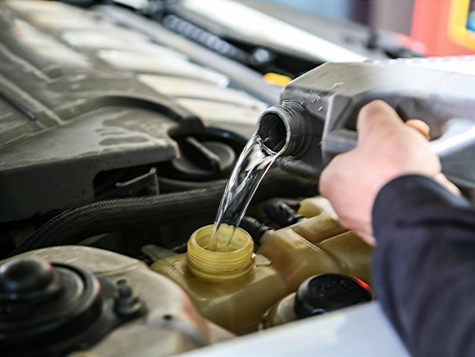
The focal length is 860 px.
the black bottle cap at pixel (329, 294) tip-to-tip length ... 68 mm
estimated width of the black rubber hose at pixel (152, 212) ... 29 mm
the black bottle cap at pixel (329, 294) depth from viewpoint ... 768 mm
